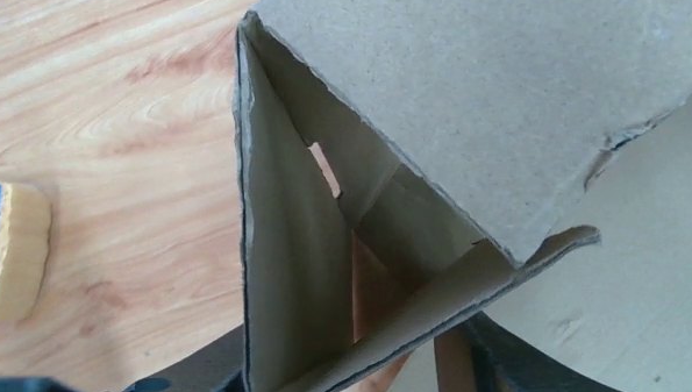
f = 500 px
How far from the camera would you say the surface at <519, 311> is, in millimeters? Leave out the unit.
243
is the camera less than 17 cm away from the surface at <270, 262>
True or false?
true
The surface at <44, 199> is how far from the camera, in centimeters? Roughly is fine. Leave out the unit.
27
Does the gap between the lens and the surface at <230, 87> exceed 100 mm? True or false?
true
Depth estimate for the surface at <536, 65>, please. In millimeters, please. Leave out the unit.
74
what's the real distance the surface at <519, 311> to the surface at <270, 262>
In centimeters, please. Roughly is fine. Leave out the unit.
19
